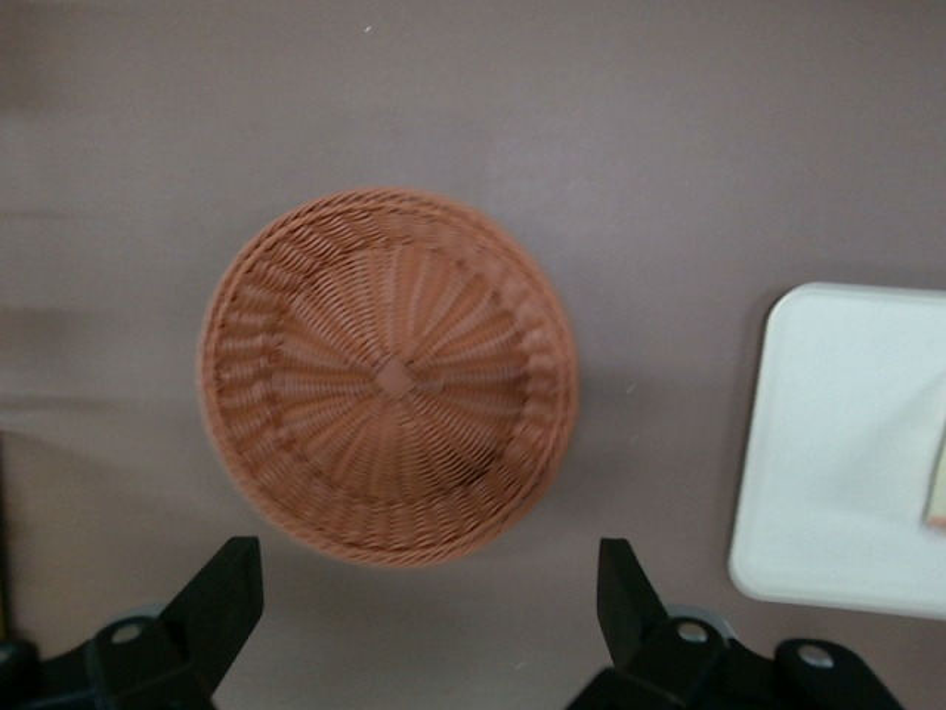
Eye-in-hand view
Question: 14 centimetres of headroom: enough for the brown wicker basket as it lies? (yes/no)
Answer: Yes

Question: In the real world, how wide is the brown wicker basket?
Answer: Roughly 29.2 centimetres

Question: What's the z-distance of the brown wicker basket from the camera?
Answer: Roughly 47.7 centimetres

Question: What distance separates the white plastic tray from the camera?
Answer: Roughly 46.7 centimetres

